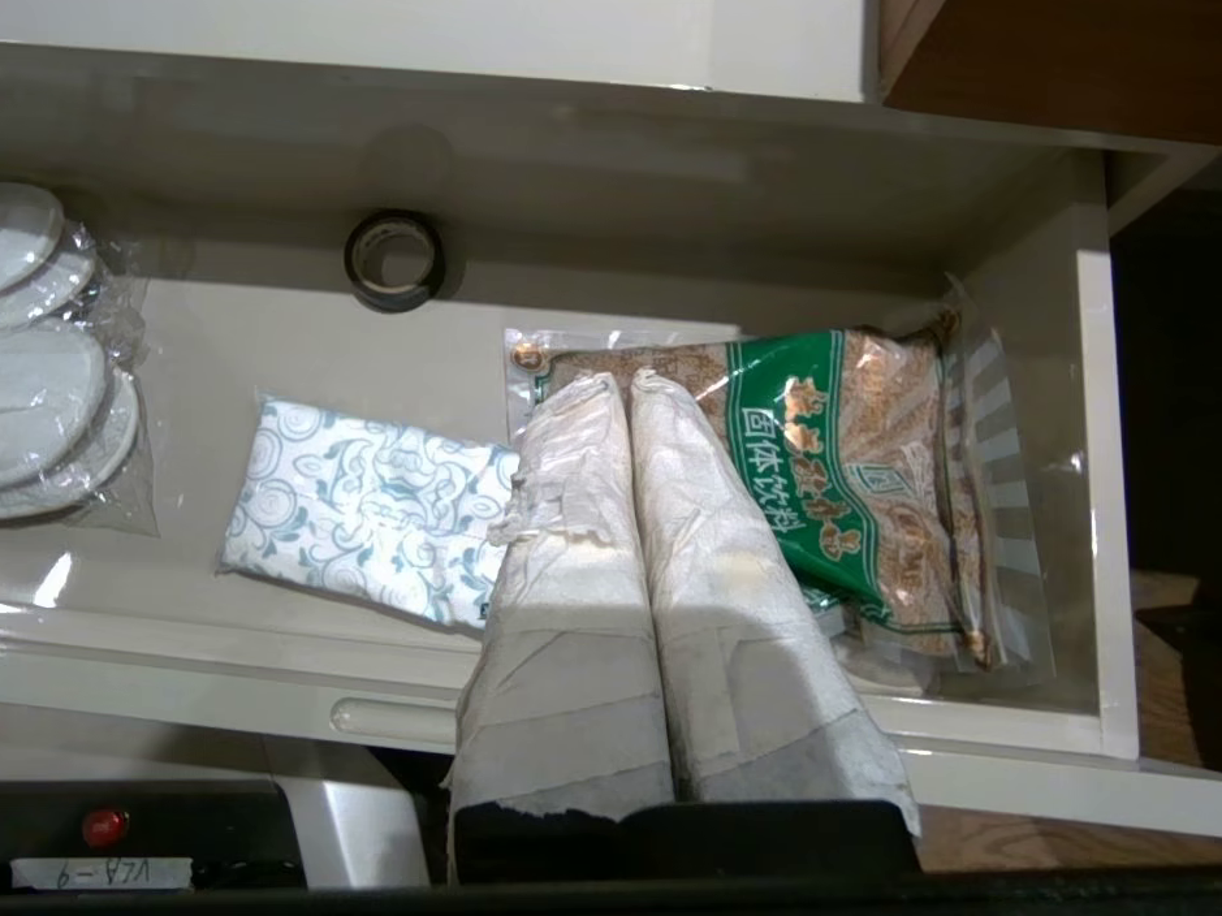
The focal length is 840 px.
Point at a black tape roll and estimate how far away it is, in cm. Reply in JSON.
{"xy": [394, 224], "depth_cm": 53.1}
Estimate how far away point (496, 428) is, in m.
0.522
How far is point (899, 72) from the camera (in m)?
0.316
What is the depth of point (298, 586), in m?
0.500
